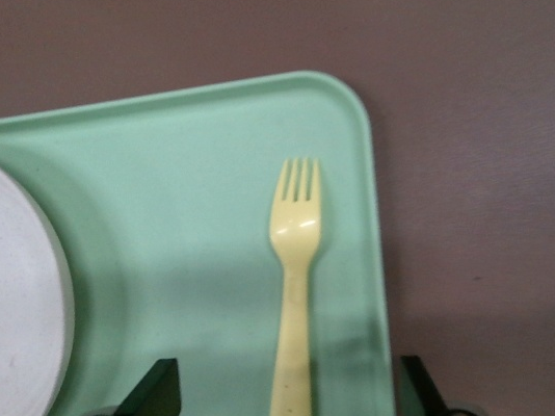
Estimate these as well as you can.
how much to nudge the hand left or right for the plate at pixel (26, 282)
No need to be exact. 16 centimeters to the left
distance left right from fingers to the tray at pixel (153, 186)? No need to be exact. 8 centimeters to the left
Fingertips to the fork at pixel (296, 204), what's the distance? No need to be exact. 8 centimeters
What is the forward (approach-axis) distance from the jaw tips to the plate at pixel (26, 282)? No need to be exact. 7 centimeters
